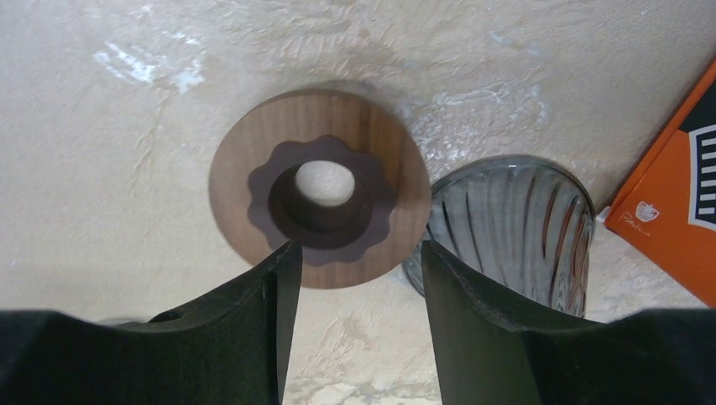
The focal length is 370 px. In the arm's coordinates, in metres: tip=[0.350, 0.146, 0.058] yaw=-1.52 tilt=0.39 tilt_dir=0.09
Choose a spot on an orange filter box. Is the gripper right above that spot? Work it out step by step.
Orange filter box: at (662, 213)
Where the gripper would land: (362, 214)
Offset right in the image ≈ 0.137 m
Offset up in the image ≈ 0.004 m
Image right, in the arm's axes = (cos(yaw), sin(yaw)) = (cos(-1.52), sin(-1.52)) = (0.051, -0.999)
Image up, in the arm's axes = (-sin(yaw), cos(yaw)) = (0.999, 0.051)
Move = offset right × image right + offset up × image up = 0.137 × (0.051, -0.999) + 0.004 × (0.999, 0.051) = (0.011, -0.137) m
Target = tip + move = (0.350, 0.146) + (0.011, -0.137) = (0.361, 0.009) m
Length of the move = √(0.011² + (-0.137)²) = 0.137 m
Lined up (within 0.02 m)? 0.137 ≥ 0.02, so no
